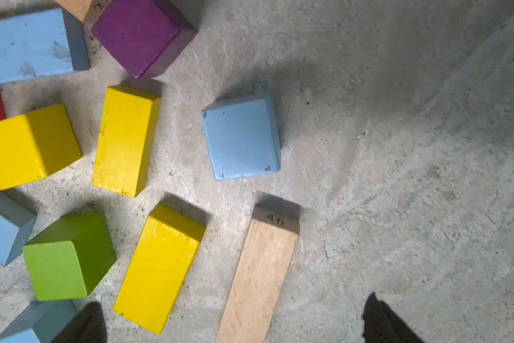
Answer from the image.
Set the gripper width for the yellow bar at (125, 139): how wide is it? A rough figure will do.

3 cm

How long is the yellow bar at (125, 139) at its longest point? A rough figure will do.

5 cm

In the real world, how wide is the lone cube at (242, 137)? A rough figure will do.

3 cm

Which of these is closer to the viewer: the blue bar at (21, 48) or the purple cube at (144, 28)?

the purple cube

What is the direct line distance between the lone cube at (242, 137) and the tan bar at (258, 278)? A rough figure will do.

7 cm

